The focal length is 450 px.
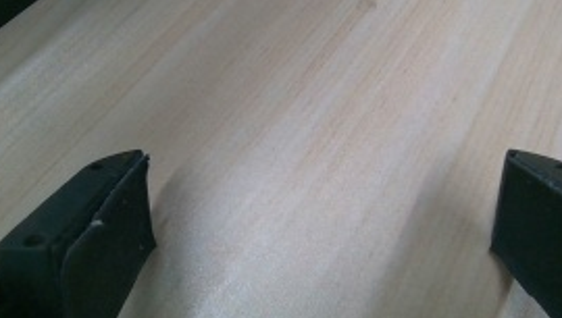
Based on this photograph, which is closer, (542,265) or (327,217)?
(542,265)

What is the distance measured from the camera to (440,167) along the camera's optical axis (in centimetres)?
11.2

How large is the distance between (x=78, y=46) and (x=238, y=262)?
7.9 centimetres

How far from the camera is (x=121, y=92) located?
0.400 ft

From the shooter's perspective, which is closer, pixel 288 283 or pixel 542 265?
pixel 542 265

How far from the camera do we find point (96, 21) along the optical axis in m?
0.133

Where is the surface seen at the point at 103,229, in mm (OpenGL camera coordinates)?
(-28, -11, -72)

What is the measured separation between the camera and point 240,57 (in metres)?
0.128

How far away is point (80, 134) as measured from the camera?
0.116 metres

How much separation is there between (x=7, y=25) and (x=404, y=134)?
119mm

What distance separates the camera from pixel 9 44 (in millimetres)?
129

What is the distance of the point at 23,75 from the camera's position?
124 mm

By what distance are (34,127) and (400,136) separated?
0.095 meters

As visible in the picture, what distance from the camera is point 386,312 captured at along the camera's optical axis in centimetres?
9.7

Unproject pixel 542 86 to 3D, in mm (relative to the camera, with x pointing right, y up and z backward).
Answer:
(72, 20, -124)

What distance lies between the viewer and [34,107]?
119mm

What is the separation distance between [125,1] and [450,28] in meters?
0.099

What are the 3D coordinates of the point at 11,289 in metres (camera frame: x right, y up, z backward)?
(-0.036, -0.018, -0.061)

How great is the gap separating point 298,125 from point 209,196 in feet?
0.097

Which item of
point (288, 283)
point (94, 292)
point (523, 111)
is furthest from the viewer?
point (523, 111)

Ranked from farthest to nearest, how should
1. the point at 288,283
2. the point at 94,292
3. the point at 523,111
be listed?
the point at 523,111 → the point at 288,283 → the point at 94,292

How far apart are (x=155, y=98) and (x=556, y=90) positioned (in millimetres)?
110

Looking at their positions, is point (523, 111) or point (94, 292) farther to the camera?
point (523, 111)
